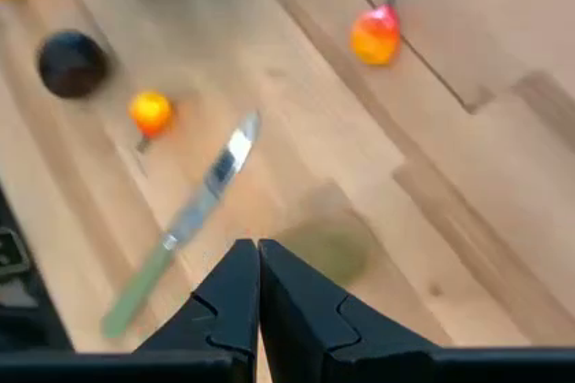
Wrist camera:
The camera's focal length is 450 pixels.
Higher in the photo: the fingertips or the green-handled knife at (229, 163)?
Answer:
the green-handled knife at (229, 163)
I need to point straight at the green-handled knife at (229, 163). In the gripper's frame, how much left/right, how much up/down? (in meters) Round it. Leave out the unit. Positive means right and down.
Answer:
(-0.01, 0.04)
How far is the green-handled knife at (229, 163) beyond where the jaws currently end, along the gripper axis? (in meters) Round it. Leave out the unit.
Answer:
0.22
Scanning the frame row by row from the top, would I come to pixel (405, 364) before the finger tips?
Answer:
no
